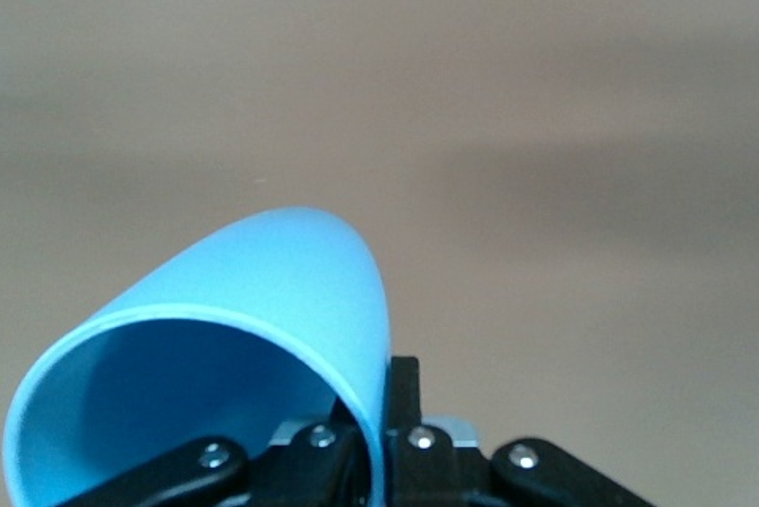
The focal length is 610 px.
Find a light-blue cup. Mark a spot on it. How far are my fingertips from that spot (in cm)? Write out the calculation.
Where the fingertips would meet: pixel (388, 394), depth ≈ 16.4 cm
Light-blue cup: pixel (261, 326), depth ≈ 12.3 cm
Forward = object depth - fingertip depth = 12.3 - 16.4 = -4.1 cm
Right of the fingertips ≈ -2.3 cm
Down from the fingertips ≈ -2.9 cm
Distance = √(forward² + right² + down²) = √((-4.1)² + (-2.3)² + (-2.9)²) = 5.5 cm
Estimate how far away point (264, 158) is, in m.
0.422
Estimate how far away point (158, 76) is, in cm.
40.5
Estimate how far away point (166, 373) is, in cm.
18.0
